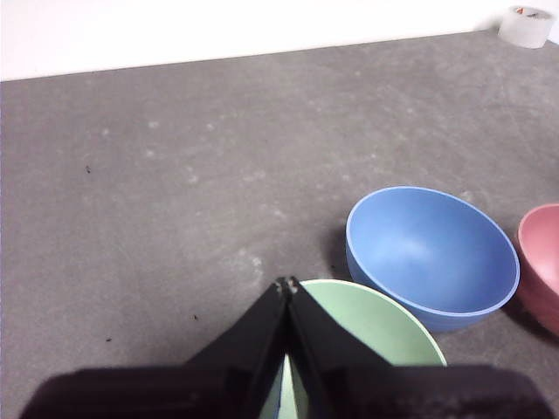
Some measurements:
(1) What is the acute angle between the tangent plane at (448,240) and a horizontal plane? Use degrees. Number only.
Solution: 63
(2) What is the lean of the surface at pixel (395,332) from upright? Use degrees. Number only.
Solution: 22
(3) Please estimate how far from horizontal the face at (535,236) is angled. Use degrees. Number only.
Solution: 61
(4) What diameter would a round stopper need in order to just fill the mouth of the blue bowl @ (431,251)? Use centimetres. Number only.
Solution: 14.6
